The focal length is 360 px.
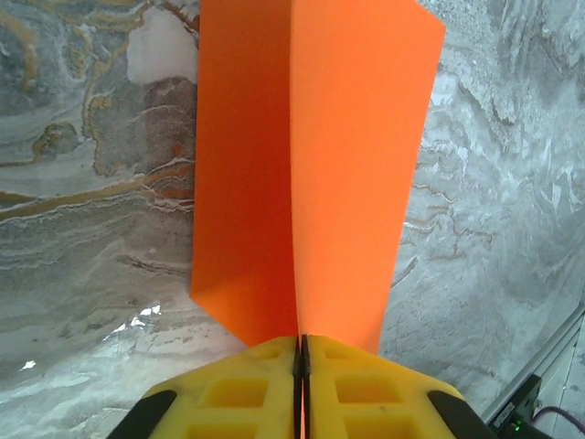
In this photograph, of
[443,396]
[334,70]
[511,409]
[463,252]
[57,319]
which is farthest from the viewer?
[511,409]

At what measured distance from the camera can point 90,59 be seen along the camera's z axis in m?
0.080

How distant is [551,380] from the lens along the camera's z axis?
0.521 metres

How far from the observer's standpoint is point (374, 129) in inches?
5.16

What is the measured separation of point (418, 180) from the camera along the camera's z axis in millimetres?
176

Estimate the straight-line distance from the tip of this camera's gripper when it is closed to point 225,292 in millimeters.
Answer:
28

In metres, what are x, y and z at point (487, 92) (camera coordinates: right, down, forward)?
(0.108, -0.072, 0.201)

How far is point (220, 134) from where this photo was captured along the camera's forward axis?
9.4 centimetres

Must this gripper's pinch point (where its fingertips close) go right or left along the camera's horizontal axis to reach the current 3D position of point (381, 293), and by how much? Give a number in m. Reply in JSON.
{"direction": "right", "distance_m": 0.037}

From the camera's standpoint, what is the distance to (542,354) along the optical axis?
44.5cm

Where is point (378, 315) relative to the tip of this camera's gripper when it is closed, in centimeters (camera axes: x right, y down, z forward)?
(3.7, 1.0, 7.5)

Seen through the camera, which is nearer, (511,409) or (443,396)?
(443,396)

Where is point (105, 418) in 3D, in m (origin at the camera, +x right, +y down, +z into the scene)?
(-0.055, 0.057, 0.101)

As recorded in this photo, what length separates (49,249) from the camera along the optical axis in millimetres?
83

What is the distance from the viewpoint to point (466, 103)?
0.618 feet

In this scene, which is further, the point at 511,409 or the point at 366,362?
the point at 511,409

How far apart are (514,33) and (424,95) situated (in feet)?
0.345

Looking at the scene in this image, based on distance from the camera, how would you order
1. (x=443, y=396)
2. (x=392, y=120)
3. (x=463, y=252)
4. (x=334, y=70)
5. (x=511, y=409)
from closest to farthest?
(x=443, y=396) < (x=334, y=70) < (x=392, y=120) < (x=463, y=252) < (x=511, y=409)

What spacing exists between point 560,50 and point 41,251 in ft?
1.080

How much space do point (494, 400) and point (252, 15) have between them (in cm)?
41.1

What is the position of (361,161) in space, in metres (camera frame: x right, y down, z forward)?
(0.023, -0.021, 0.131)

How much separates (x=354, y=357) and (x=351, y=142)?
0.244ft

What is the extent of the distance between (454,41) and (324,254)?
4.84 inches

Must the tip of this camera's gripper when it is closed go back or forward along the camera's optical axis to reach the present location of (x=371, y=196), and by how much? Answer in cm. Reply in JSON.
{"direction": "forward", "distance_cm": 4.7}

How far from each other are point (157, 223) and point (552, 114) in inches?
12.07

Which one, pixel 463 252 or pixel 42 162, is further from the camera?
pixel 463 252

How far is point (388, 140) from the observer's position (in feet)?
0.456
